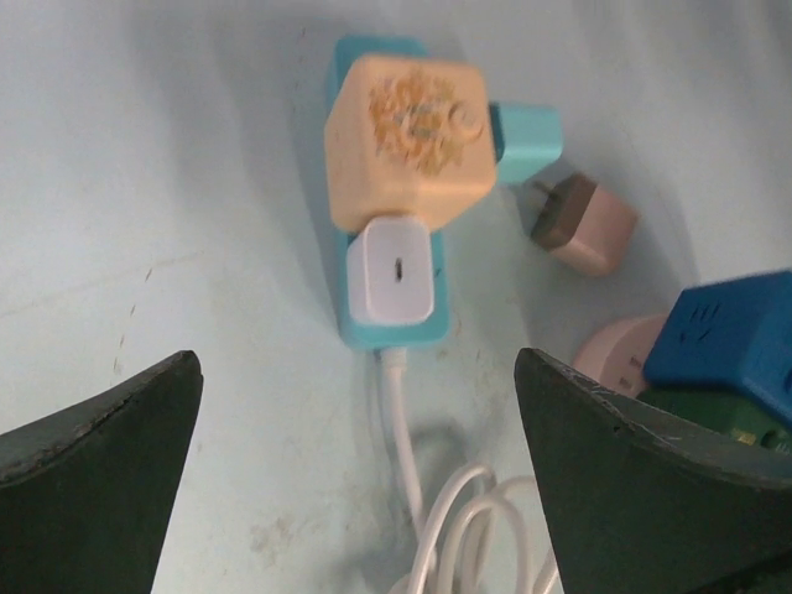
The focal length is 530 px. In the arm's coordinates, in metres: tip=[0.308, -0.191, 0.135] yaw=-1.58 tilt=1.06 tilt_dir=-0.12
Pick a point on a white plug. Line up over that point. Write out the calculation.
White plug: pixel (390, 250)
Going straight down, the gripper lands at: (313, 373)
Error right in the picture ≈ 0.023 m
Error up in the picture ≈ 0.047 m
Picture right, in the arm's axes = (cos(yaw), sin(yaw)) = (cos(-1.58), sin(-1.58)) = (-0.009, -1.000)
Picture up, in the arm's axes = (-sin(yaw), cos(yaw)) = (1.000, -0.009)
Move = error right × picture right + error up × picture up = 0.023 × (-0.009, -1.000) + 0.047 × (1.000, -0.009) = (0.047, -0.023) m
Target = tip + move = (0.308, -0.191) + (0.047, -0.023) = (0.355, -0.214) m
Length of the move = √(0.047² + (-0.023)²) = 0.052 m
Lined up to begin with (within 0.02 m)? 0.052 ≥ 0.02, so no
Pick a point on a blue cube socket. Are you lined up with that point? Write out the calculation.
Blue cube socket: pixel (757, 339)
Going straight down, the gripper lands at: (313, 373)
Error right in the picture ≈ 0.180 m
Error up in the picture ≈ 0.013 m
Picture right, in the arm's axes = (cos(yaw), sin(yaw)) = (cos(-1.58), sin(-1.58)) = (-0.009, -1.000)
Picture up, in the arm's axes = (-sin(yaw), cos(yaw)) = (1.000, -0.009)
Move = error right × picture right + error up × picture up = 0.180 × (-0.009, -1.000) + 0.013 × (1.000, -0.009) = (0.011, -0.180) m
Target = tip + move = (0.308, -0.191) + (0.011, -0.180) = (0.319, -0.371) m
Length of the move = √(0.011² + (-0.180)²) = 0.180 m
Lined up (within 0.02 m)? 0.180 ≥ 0.02, so no
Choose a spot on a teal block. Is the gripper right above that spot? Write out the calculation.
Teal block: pixel (527, 126)
Going straight down, the gripper lands at: (313, 373)
Error right in the picture ≈ 0.087 m
Error up in the picture ≈ 0.108 m
Picture right, in the arm's axes = (cos(yaw), sin(yaw)) = (cos(-1.58), sin(-1.58)) = (-0.009, -1.000)
Picture up, in the arm's axes = (-sin(yaw), cos(yaw)) = (1.000, -0.009)
Move = error right × picture right + error up × picture up = 0.087 × (-0.009, -1.000) + 0.108 × (1.000, -0.009) = (0.107, -0.088) m
Target = tip + move = (0.308, -0.191) + (0.107, -0.088) = (0.415, -0.279) m
Length of the move = √(0.107² + (-0.088)²) = 0.139 m
Lined up (within 0.02 m)? 0.139 ≥ 0.02, so no
